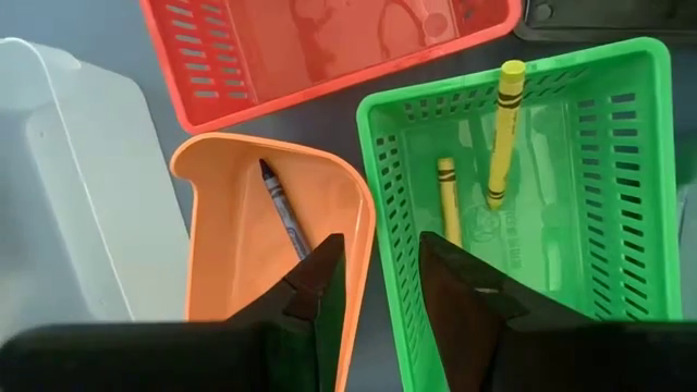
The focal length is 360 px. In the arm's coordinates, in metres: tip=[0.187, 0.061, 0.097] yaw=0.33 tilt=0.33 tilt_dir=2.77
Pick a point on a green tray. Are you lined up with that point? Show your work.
Green tray: pixel (610, 142)
Spot straight below the gripper: (403, 212)
Offset right in the picture ≈ 0.088 m
Offset up in the picture ≈ 0.035 m
Picture right, in the arm's axes = (cos(yaw), sin(yaw)) = (cos(0.33), sin(0.33)) = (0.946, 0.324)
Picture up, in the arm's axes = (-sin(yaw), cos(yaw)) = (-0.324, 0.946)
Move = offset right × picture right + offset up × picture up = 0.088 × (0.946, 0.324) + 0.035 × (-0.324, 0.946) = (0.072, 0.062) m
New position = tip + move = (0.187, 0.061) + (0.072, 0.062) = (0.259, 0.123) m
Length of the move = √(0.072² + 0.062²) = 0.095 m
Lined up (within 0.02 m)? 0.095 ≥ 0.02, so no
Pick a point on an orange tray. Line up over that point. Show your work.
Orange tray: pixel (218, 227)
Spot straight below the gripper: (403, 212)
Offset right in the picture ≈ -0.111 m
Offset up in the picture ≈ -0.017 m
Picture right, in the arm's axes = (cos(yaw), sin(yaw)) = (cos(0.33), sin(0.33)) = (0.946, 0.324)
Picture up, in the arm's axes = (-sin(yaw), cos(yaw)) = (-0.324, 0.946)
Move = offset right × picture right + offset up × picture up = -0.111 × (0.946, 0.324) + (-0.017) × (-0.324, 0.946) = (-0.099, -0.052) m
New position = tip + move = (0.187, 0.061) + (-0.099, -0.052) = (0.088, 0.009) m
Length of the move = √((-0.099)² + (-0.052)²) = 0.112 m
Lined up to begin with (within 0.02 m)? 0.112 ≥ 0.02, so no
